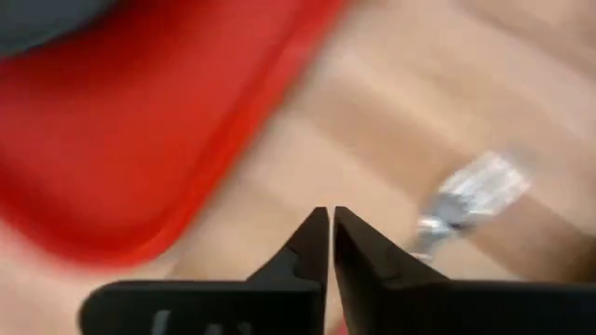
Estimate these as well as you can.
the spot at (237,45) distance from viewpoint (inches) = 7.0
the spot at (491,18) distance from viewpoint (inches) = 6.6
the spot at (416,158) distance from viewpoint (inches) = 6.9
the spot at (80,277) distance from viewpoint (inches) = 7.6
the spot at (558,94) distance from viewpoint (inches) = 6.6
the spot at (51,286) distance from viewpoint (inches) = 7.7
